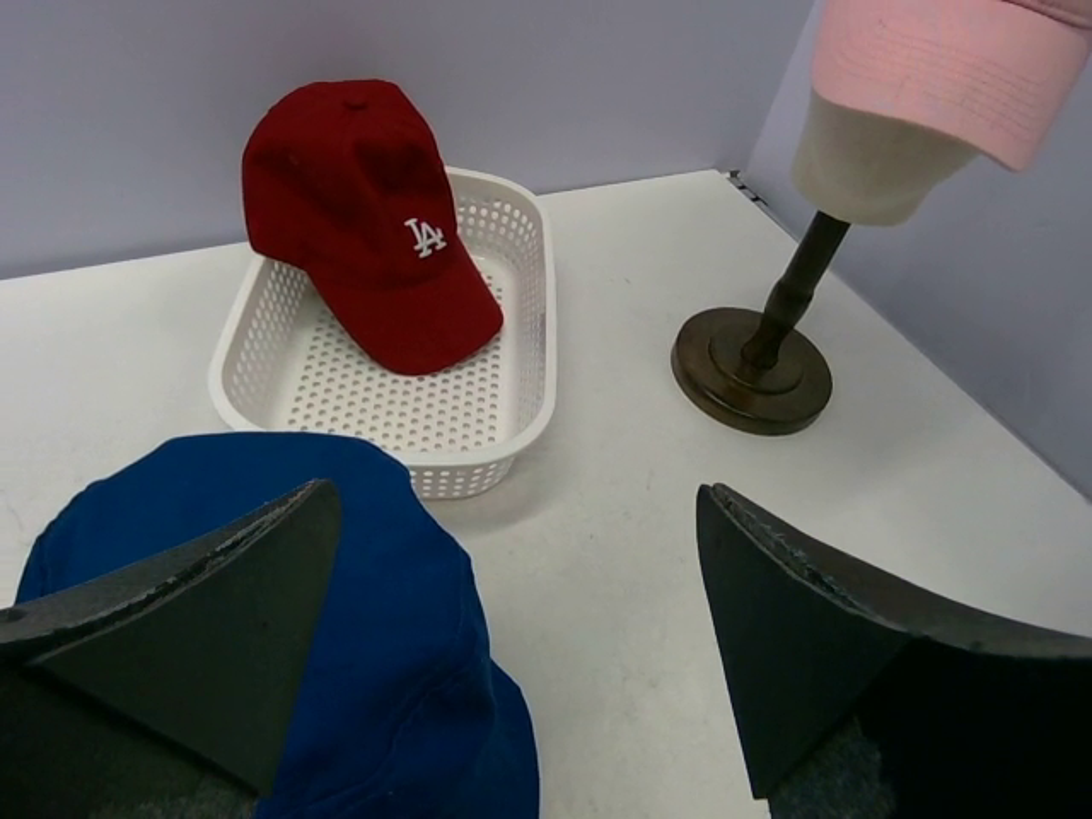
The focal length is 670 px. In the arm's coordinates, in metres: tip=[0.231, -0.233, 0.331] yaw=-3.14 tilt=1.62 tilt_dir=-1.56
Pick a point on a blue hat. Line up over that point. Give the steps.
Blue hat: pixel (412, 726)
Where the gripper would land: (475, 675)
Error right in the image ≈ -0.019 m
Error up in the image ≈ -0.019 m
Image right, in the arm's axes = (cos(yaw), sin(yaw)) = (cos(-3.14), sin(-3.14)) = (-1.000, -0.002)
Image up, in the arm's axes = (-sin(yaw), cos(yaw)) = (0.002, -1.000)
Move = error right · image right + error up · image up = -0.019 · (-1.000, -0.002) + (-0.019) · (0.002, -1.000) = (0.019, 0.019) m
Target = tip + move = (0.231, -0.233) + (0.019, 0.019) = (0.250, -0.214) m
Distance to move = √(0.019² + 0.019²) = 0.027 m
Lined up before moving (within 0.02 m)? 0.027 ≥ 0.02, so no
